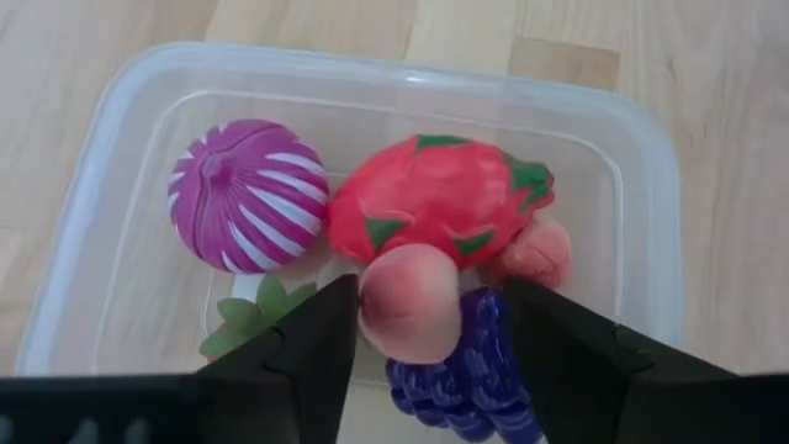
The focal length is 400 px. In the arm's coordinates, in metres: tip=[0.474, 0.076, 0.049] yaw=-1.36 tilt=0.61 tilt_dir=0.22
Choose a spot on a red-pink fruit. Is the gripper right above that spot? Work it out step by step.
Red-pink fruit: pixel (438, 204)
Spot straight below the gripper: (434, 295)
Error right in the picture ≈ 0.002 m
Error up in the picture ≈ 0.026 m
Picture right, in the arm's axes = (cos(yaw), sin(yaw)) = (cos(-1.36), sin(-1.36)) = (0.209, -0.978)
Picture up, in the arm's axes = (-sin(yaw), cos(yaw)) = (0.978, 0.209)
Move = error right × picture right + error up × picture up = 0.002 × (0.209, -0.978) + 0.026 × (0.978, 0.209) = (0.026, 0.003) m
Goal = tip + move = (0.474, 0.076) + (0.026, 0.003) = (0.500, 0.079) m
Length of the move = √(0.026² + 0.003²) = 0.026 m
Lined up (within 0.02 m)? 0.026 ≥ 0.02, so no
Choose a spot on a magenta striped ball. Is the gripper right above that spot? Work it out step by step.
Magenta striped ball: pixel (247, 194)
Spot straight below the gripper: (434, 295)
Error right in the picture ≈ -0.058 m
Error up in the picture ≈ 0.032 m
Picture right, in the arm's axes = (cos(yaw), sin(yaw)) = (cos(-1.36), sin(-1.36)) = (0.209, -0.978)
Picture up, in the arm's axes = (-sin(yaw), cos(yaw)) = (0.978, 0.209)
Move = error right × picture right + error up × picture up = -0.058 × (0.209, -0.978) + 0.032 × (0.978, 0.209) = (0.019, 0.063) m
Goal = tip + move = (0.474, 0.076) + (0.019, 0.063) = (0.493, 0.139) m
Length of the move = √(0.019² + 0.063²) = 0.066 m
Lined up (within 0.02 m)? 0.066 ≥ 0.02, so no
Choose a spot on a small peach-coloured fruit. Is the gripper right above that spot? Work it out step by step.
Small peach-coloured fruit: pixel (411, 300)
Spot straight below the gripper: (434, 295)
Error right in the picture ≈ -0.007 m
Error up in the picture ≈ -0.003 m
Picture right, in the arm's axes = (cos(yaw), sin(yaw)) = (cos(-1.36), sin(-1.36)) = (0.209, -0.978)
Picture up, in the arm's axes = (-sin(yaw), cos(yaw)) = (0.978, 0.209)
Move = error right × picture right + error up × picture up = -0.007 × (0.209, -0.978) + (-0.003) × (0.978, 0.209) = (-0.004, 0.006) m
Goal = tip + move = (0.474, 0.076) + (-0.004, 0.006) = (0.470, 0.082) m
Length of the move = √((-0.004)² + 0.006²) = 0.007 m
Lined up (within 0.02 m)? 0.007 < 0.02, so yes
